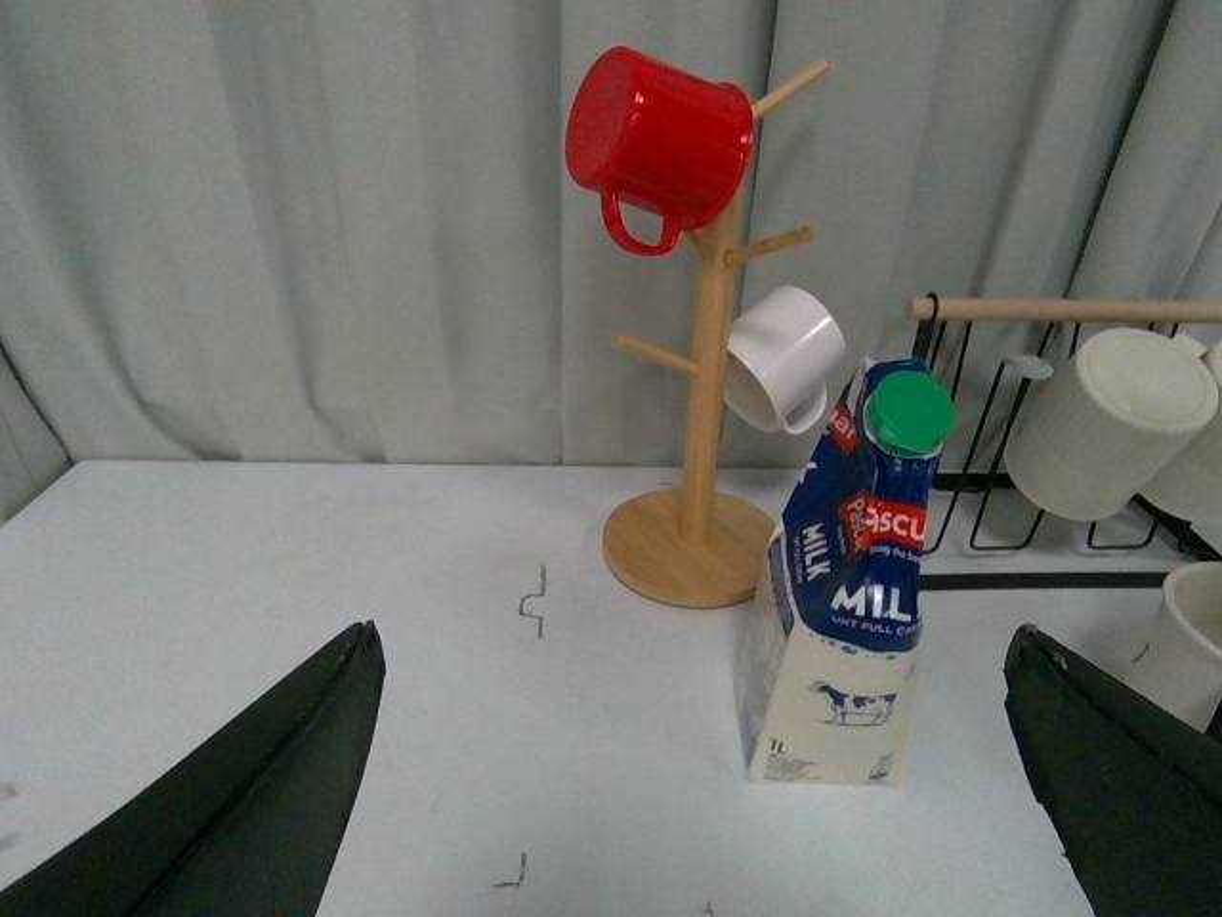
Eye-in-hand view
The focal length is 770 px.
Query: Claim one says the green cap at column 909, row 415 is the smaller object; claim two says the cup is the smaller object. Which is wrong, claim two or claim one?
Result: claim two
Query: Which direction, right or left in the image, do you nudge the cup to move it farther from the white mug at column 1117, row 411?
Result: left
Query: Suppose the robot is aiming for the cup but is positioned above the white mug by mistake. To fix this, should it move right or left?
Result: left
Query: With two side-by-side cameras at this spot, which would have the bigger pixel offset between views: the cup or the green cap at column 909, row 415?
Result: the green cap
Query: To bring the green cap at column 909, row 415 to the middle of the view, should the viewport pan left or right?
Result: right
Query: If each were laid down on its own shelf, which would need the shorter shelf, the green cap at column 909, row 415 or the cup?
Result: the green cap
